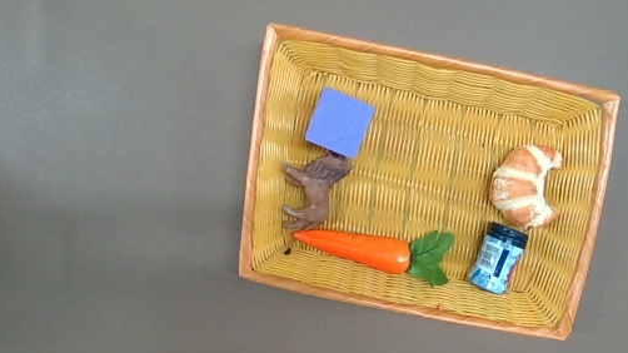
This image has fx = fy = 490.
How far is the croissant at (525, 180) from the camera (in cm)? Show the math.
Actual size: about 9.4 cm
Edges: (524, 227), (527, 146)
Size in the image = sqrt((527 - 524)^2 + (227 - 146)^2) = 81 px
Depth = focal length * actual size / size in the image = 490 * 9.4 / 81 = 56.9 cm
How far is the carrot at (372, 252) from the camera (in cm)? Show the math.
Actual size: about 15.5 cm
Edges: (315, 247), (442, 259)
Size in the image = sqrt((442 - 315)^2 + (259 - 247)^2) = 128 px
Depth = focal length * actual size / size in the image = 490 * 15.5 / 128 = 59.3 cm
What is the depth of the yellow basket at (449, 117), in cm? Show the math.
Actual size: about 39.3 cm
Edges: (250, 151), (598, 218)
Size in the image = sqrt((598 - 250)^2 + (218 - 151)^2) = 354 px
Depth = focal length * actual size / size in the image = 490 * 39.3 / 354 = 54.4 cm
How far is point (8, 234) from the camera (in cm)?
61.0
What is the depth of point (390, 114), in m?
0.584
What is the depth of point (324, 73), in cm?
57.2
